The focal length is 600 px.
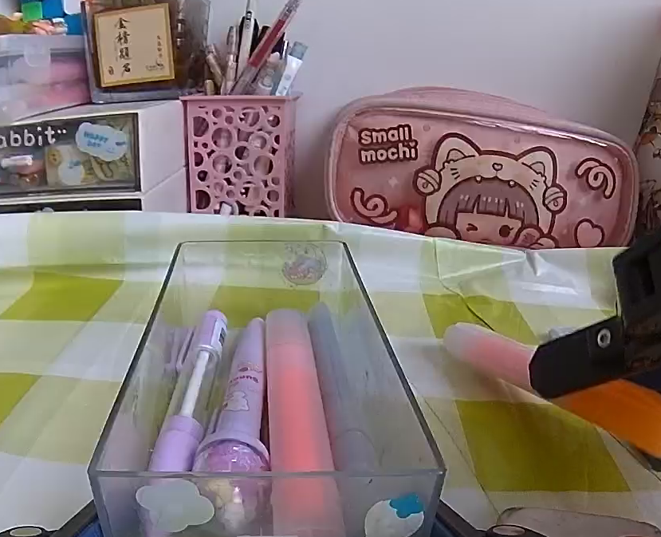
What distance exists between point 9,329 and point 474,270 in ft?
0.86

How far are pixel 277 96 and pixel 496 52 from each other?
187 mm

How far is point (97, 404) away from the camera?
20.9 centimetres

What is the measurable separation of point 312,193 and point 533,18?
9.25 inches

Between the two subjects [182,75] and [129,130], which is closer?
[129,130]

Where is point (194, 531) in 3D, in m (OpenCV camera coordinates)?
(-0.027, 0.052, 0.108)

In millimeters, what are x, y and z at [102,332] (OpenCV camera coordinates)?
(-108, 28, 267)

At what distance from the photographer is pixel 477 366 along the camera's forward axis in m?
0.24

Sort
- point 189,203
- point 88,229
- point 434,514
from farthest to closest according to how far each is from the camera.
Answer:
point 189,203, point 88,229, point 434,514

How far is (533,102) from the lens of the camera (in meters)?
0.46

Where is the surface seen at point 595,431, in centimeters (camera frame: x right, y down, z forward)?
(10.4, 5.9, 20.9)

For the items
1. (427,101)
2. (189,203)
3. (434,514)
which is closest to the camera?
(434,514)

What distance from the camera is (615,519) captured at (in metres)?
0.15

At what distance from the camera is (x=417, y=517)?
112 mm

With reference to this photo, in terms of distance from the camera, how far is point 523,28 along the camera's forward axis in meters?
0.44

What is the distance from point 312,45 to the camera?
45.1cm

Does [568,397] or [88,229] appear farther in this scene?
[88,229]

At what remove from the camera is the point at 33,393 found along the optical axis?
0.21 m

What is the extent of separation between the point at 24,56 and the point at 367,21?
10.14 inches

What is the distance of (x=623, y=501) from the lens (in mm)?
170

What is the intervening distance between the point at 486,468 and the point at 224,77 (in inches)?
13.13

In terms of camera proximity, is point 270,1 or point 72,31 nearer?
point 72,31

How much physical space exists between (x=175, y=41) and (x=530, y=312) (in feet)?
0.95
